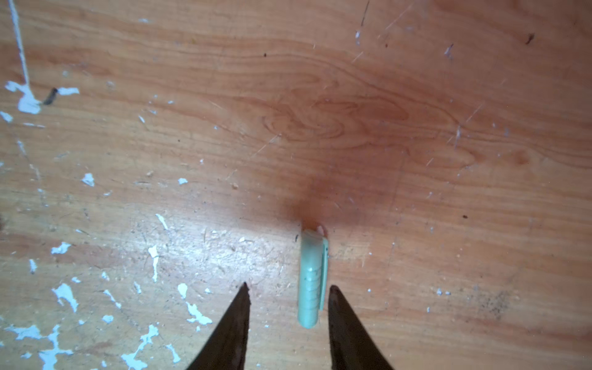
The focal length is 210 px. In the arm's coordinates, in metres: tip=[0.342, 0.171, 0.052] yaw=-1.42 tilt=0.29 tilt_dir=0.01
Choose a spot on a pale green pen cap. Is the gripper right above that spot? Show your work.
Pale green pen cap: at (310, 278)
Going straight down, the gripper lands at: (284, 252)
Gap right in the image ≈ 0.014 m
Gap up in the image ≈ -0.006 m
Image right, in the arm's axes = (cos(yaw), sin(yaw)) = (cos(-1.42), sin(-1.42)) = (0.150, -0.989)
Image up, in the arm's axes = (-sin(yaw), cos(yaw)) = (0.989, 0.150)
Move = gap right × image right + gap up × image up = 0.014 × (0.150, -0.989) + (-0.006) × (0.989, 0.150) = (-0.004, -0.015) m
New position = tip + move = (0.342, 0.171) + (-0.004, -0.015) = (0.338, 0.156) m
Length of the move = √((-0.004)² + (-0.015)²) = 0.016 m
Lined up (within 0.02 m)? 0.016 < 0.02, so yes
